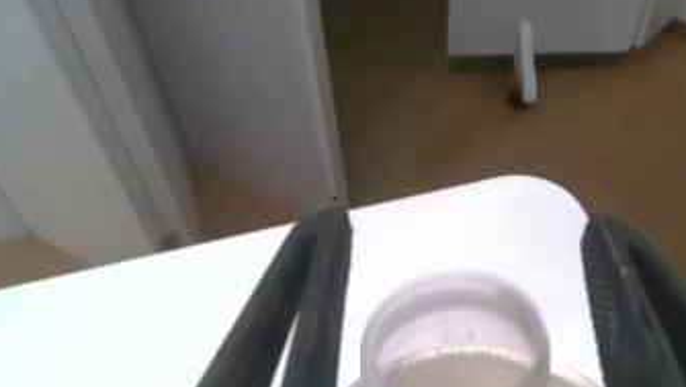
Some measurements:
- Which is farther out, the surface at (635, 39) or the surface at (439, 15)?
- the surface at (439, 15)
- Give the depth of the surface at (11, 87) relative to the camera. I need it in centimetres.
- ~89.5 cm
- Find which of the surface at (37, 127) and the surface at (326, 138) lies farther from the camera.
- the surface at (326, 138)
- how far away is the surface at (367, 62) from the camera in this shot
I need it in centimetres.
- ~150.5 cm
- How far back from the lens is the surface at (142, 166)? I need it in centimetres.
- ~92.6 cm
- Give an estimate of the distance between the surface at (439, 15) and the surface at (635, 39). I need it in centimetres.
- ~45.6 cm
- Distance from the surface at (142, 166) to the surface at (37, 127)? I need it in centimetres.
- ~14.8 cm
